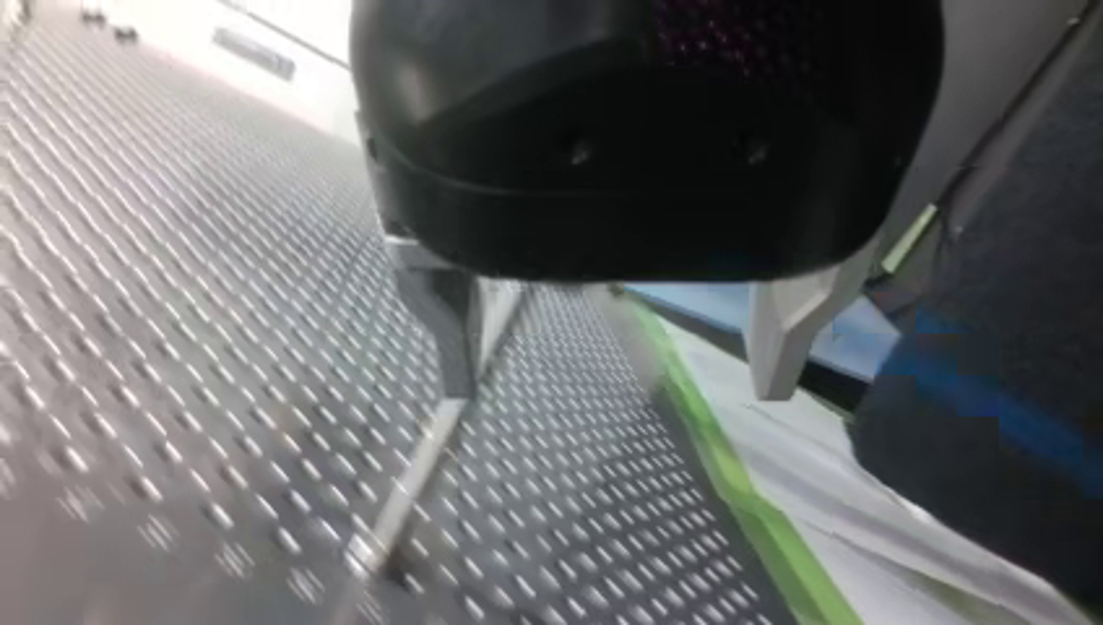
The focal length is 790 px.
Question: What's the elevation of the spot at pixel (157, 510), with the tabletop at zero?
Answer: 0.0 cm

